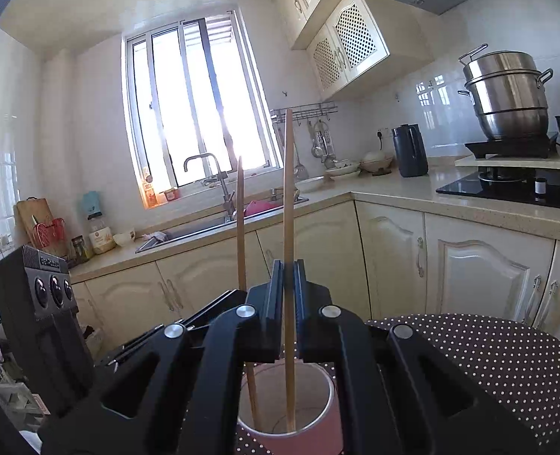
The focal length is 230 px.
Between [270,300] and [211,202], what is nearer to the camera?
[270,300]

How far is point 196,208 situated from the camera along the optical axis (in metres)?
1.352

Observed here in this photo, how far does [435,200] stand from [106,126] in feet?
5.738

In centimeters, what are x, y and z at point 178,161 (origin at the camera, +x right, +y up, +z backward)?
(-67.3, 41.9, -136.9)

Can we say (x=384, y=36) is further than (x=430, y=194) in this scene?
Yes

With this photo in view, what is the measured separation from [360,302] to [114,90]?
1981 mm

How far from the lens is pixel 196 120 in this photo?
1.335 metres

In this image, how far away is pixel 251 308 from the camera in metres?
0.081

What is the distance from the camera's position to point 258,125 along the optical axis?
4.685 ft

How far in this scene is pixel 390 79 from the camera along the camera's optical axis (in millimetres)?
1002

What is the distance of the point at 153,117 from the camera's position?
126.1cm

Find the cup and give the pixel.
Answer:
(317, 433)

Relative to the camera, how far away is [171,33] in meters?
1.136

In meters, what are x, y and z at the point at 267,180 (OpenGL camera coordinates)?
(-0.075, 0.291, -1.414)

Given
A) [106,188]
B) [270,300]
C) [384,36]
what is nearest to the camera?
[270,300]

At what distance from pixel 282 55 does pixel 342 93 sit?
0.518 m

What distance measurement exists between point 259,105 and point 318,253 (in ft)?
3.445

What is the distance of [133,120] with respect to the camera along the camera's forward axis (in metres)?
1.198
